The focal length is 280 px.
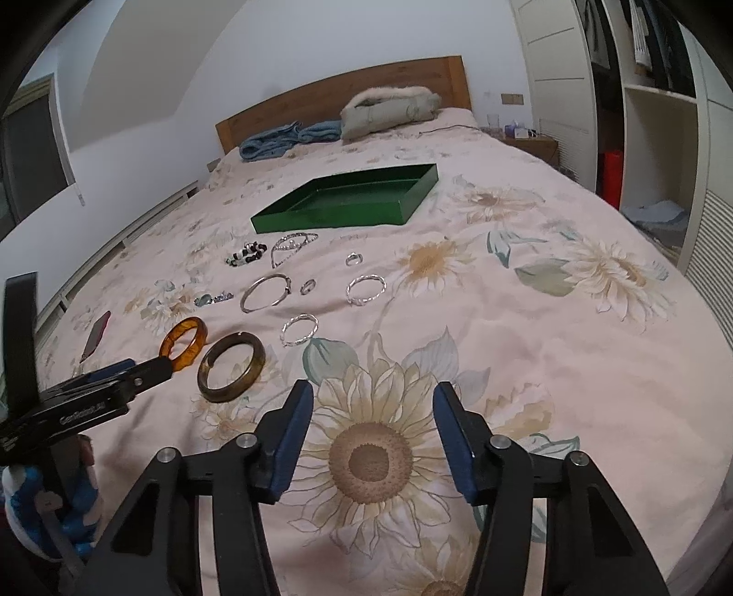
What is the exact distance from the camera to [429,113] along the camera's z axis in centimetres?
116.9

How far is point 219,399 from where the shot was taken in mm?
207

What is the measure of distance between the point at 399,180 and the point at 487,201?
231mm

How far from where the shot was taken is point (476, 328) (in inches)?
7.97

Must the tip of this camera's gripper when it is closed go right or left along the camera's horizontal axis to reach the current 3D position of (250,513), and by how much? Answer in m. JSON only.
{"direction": "left", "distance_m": 0.029}

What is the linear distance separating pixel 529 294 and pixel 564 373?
0.256 ft

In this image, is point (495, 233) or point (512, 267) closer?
point (512, 267)

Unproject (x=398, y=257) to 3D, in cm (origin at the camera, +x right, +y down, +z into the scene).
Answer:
(2.7, -5.9, 30.0)

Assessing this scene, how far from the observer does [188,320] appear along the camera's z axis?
0.982 ft

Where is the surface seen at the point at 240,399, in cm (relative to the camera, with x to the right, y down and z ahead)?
(-10.9, 7.1, 20.6)

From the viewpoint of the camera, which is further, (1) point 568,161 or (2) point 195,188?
(2) point 195,188

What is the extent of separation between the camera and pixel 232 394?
20.9 cm

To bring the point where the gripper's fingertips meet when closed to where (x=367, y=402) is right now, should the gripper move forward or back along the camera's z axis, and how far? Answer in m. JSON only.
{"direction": "forward", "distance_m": 0.050}

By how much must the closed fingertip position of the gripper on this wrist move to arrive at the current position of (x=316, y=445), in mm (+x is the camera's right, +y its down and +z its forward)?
(-37, 48, 35)

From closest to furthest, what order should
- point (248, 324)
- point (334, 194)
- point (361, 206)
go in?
point (248, 324)
point (361, 206)
point (334, 194)

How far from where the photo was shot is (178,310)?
339 mm

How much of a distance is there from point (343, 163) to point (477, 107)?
134.6cm

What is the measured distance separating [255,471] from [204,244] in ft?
2.037

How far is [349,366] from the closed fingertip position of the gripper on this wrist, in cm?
8.0

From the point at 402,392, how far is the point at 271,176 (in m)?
1.201

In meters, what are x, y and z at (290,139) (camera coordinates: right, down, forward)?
(-0.505, -1.052, 1.430)

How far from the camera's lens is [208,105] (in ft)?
5.010

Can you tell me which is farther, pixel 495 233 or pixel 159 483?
pixel 495 233

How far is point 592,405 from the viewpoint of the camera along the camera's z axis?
0.426 feet

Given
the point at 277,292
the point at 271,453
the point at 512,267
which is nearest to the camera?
the point at 271,453

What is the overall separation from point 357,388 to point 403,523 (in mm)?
98

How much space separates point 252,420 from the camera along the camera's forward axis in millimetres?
188
